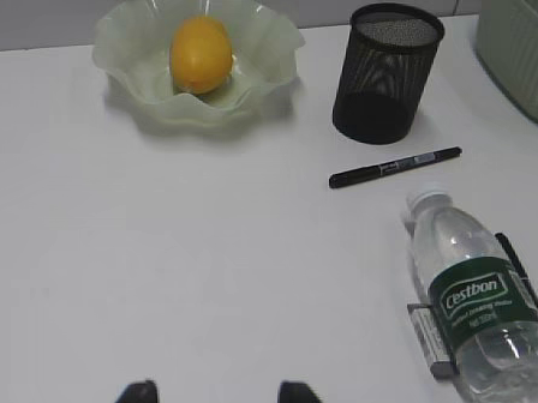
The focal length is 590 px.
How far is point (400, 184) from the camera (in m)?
0.529
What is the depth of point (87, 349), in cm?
40.4
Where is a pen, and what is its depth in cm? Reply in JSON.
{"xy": [369, 173], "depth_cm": 52.8}
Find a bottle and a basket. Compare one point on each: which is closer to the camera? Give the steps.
Bottle: pixel (497, 336), depth ~ 36.2 cm
Basket: pixel (532, 41), depth ~ 57.4 cm
Depths: 36.2 < 57.4
Closer: bottle
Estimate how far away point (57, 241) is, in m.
0.471
